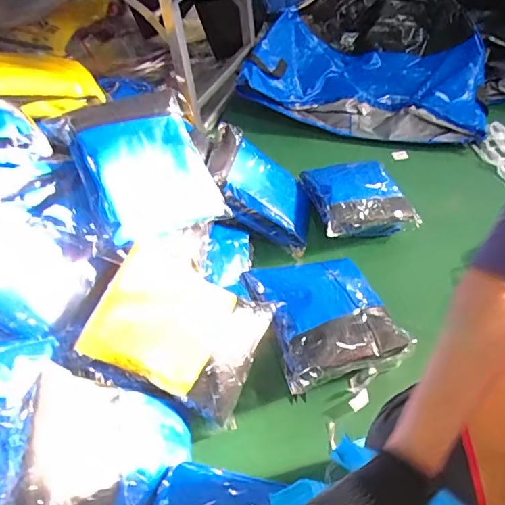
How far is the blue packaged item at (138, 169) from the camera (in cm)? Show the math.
Endpoints: (117, 99), (169, 232)
Real size ≈ 25.3 cm
Size in pixels = √((169 - 117)² + (232 - 99)²) = 143 px
Focal length ≈ 470 px
Depth = focal length · real size / size in pixels = 470 · 25.3 / 143 = 83.2 cm
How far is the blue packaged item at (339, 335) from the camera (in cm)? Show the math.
Endpoints: (253, 268), (305, 393)
Real size ≈ 24.8 cm
Size in pixels = √((305 - 253)² + (393 - 268)²) = 135 px
Depth = focal length · real size / size in pixels = 470 · 24.8 / 135 = 86.3 cm
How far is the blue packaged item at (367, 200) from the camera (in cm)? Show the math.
Endpoints: (299, 174), (421, 221)
Real size ≈ 29.9 cm
Size in pixels = √((421 - 299)² + (221 - 174)²) = 131 px
Depth = focal length · real size / size in pixels = 470 · 29.9 / 131 = 107.3 cm
